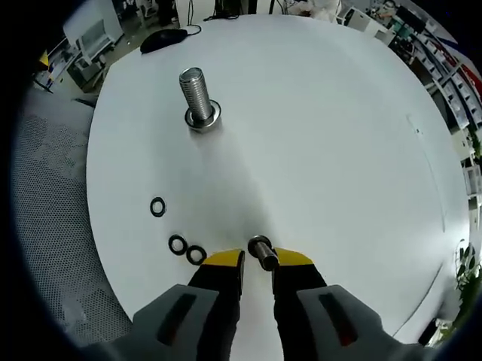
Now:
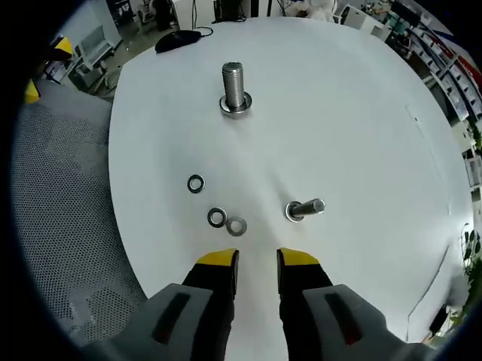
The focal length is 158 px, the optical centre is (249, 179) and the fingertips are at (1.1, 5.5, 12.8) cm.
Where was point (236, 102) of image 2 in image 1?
[202, 115]
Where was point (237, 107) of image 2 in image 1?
[204, 120]
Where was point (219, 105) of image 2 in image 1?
[184, 118]
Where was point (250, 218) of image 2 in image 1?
[210, 243]
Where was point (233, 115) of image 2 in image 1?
[198, 129]
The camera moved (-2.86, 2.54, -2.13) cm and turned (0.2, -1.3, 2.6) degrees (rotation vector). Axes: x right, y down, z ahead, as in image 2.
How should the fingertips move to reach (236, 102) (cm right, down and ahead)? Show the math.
Same point in image 1: (202, 115)
Lens distortion: too large to triangulate
Depth by eye ≈ 15.4 cm
Right of the camera ≈ -1.4 cm
Down from the camera ≈ -8.2 cm
Offset = (right, down, depth) − fingertips = (-1.4, -8.2, 15.4) − (1.1, 5.5, 12.8) = (-2.5, -13.7, 2.6) cm
If I closed now, would that point be between the fingertips? no
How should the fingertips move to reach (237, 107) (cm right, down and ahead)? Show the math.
Same point in image 1: (204, 120)
Lens distortion: too large to triangulate
Depth by eye ≈ 16.2 cm
Right of the camera ≈ -1.3 cm
Down from the camera ≈ -7.9 cm
Offset = (right, down, depth) − fingertips = (-1.3, -7.9, 16.2) − (1.1, 5.5, 12.8) = (-2.4, -13.4, 3.4) cm
If I closed now, would that point be between the fingertips? no
